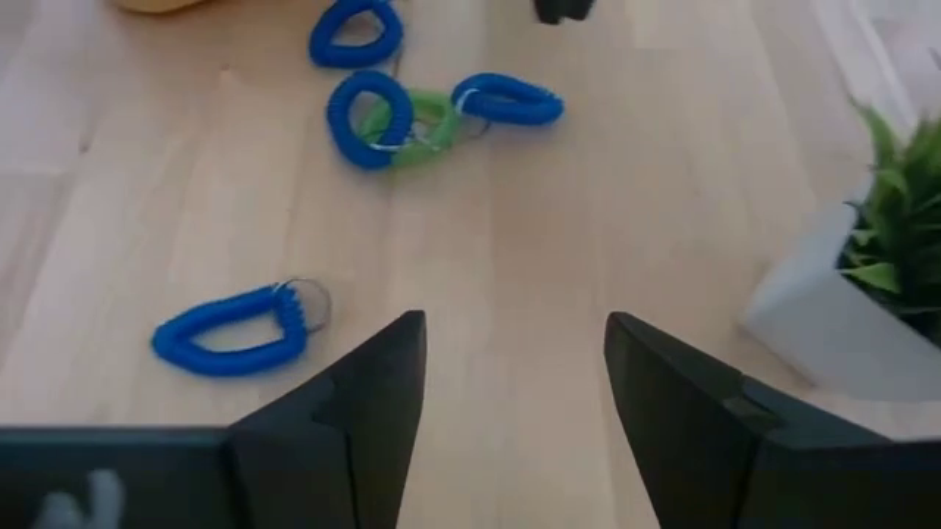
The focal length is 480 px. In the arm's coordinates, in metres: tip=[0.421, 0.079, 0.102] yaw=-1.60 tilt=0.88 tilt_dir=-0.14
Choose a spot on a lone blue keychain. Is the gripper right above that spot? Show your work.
Lone blue keychain: at (228, 331)
Where the gripper would land: (463, 426)
Error right in the image ≈ -0.097 m
Error up in the image ≈ 0.032 m
Image right, in the arm's axes = (cos(yaw), sin(yaw)) = (cos(-1.60), sin(-1.60)) = (-0.029, -1.000)
Image up, in the arm's axes = (-sin(yaw), cos(yaw)) = (1.000, -0.029)
Move = error right × image right + error up × image up = -0.097 × (-0.029, -1.000) + 0.032 × (1.000, -0.029) = (0.035, 0.096) m
New position = tip + move = (0.421, 0.079) + (0.035, 0.096) = (0.456, 0.175) m
Distance to move = √(0.035² + 0.096²) = 0.102 m
Lined up (within 0.02 m)? 0.102 ≥ 0.02, so no
